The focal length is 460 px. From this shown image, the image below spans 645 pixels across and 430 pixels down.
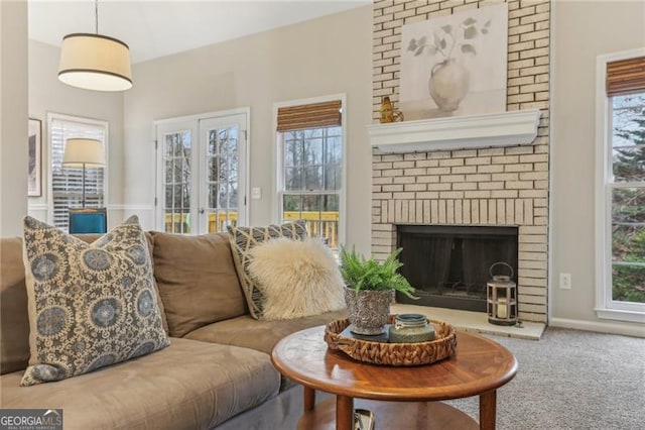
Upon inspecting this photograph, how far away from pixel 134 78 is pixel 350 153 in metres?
3.45

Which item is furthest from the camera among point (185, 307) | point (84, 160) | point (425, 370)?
point (84, 160)

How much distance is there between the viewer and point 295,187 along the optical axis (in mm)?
5016

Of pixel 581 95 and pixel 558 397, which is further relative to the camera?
pixel 581 95

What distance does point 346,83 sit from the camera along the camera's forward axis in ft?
15.2

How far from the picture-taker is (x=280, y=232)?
2479mm

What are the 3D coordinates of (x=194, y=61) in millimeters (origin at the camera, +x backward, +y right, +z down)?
(-5691, -1574, -1883)

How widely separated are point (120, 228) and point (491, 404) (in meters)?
1.34

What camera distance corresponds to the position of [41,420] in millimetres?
1146

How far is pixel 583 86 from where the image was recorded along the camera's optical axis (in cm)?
361

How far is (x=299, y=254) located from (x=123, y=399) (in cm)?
111

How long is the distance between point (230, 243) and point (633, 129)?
10.3ft

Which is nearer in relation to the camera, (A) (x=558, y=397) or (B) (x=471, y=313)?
(A) (x=558, y=397)

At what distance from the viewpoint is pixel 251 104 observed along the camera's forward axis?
525 cm

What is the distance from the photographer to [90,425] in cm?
110

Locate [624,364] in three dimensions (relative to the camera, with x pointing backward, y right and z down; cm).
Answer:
(-275, 178, 88)

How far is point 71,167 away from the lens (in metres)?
5.38

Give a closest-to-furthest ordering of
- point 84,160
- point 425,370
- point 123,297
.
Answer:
point 425,370 < point 123,297 < point 84,160

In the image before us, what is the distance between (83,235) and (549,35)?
360cm

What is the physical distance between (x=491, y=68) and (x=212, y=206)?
3439mm

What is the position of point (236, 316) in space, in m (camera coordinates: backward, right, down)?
(-2.19, -0.41, 0.48)

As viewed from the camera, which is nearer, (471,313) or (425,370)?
(425,370)

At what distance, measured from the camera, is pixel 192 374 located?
142 centimetres
